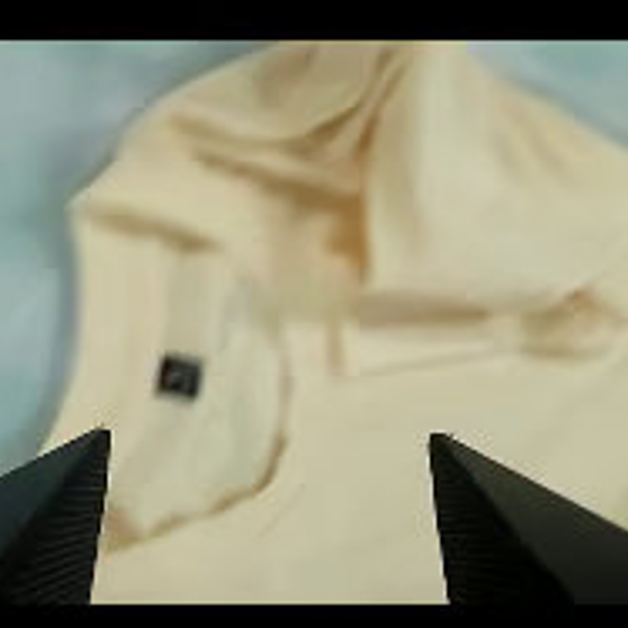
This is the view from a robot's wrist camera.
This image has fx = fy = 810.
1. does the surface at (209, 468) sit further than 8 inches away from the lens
yep
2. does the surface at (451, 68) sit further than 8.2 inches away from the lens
yep
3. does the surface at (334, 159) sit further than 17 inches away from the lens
nope
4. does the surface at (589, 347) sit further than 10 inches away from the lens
yep
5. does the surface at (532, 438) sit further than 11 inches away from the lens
yep
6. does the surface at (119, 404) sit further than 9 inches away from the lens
yep
